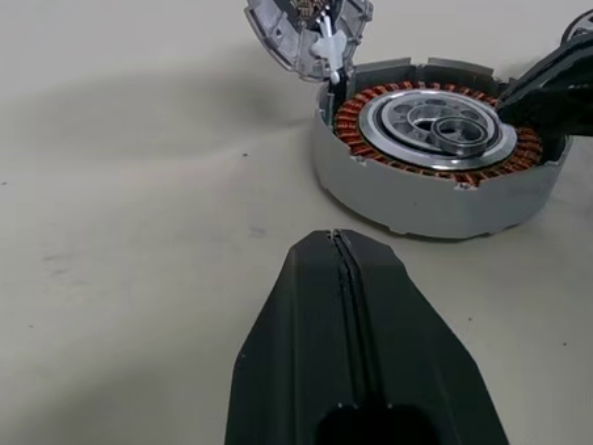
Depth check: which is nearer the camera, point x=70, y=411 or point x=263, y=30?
Point x=70, y=411
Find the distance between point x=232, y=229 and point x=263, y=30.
~6.8 centimetres
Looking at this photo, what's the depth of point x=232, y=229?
~18.0 centimetres
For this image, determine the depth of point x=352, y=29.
~22.0 centimetres
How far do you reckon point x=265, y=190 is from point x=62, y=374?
~9.4 centimetres
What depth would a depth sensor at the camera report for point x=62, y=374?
~13.5 centimetres
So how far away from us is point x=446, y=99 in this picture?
~20.8 centimetres
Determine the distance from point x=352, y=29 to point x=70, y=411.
~17.8 centimetres
